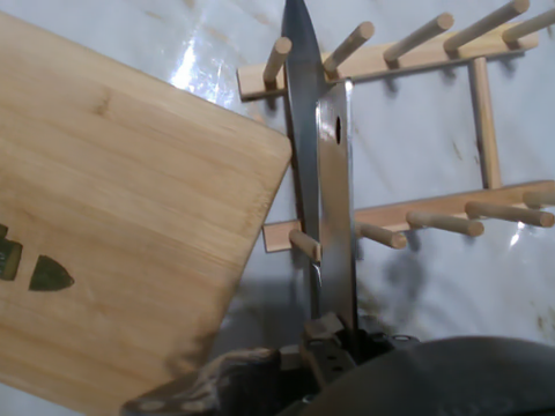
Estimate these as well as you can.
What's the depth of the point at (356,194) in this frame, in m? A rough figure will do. The camera is 0.39 m from the point at (356,194).
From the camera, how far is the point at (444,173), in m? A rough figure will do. Approximately 0.40 m.
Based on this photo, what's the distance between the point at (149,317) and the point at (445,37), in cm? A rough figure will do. My estimate is 28 cm.
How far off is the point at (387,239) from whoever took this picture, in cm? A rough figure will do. 28 cm from the camera.
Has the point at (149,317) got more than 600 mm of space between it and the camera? no
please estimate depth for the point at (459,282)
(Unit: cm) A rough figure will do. About 40 cm.
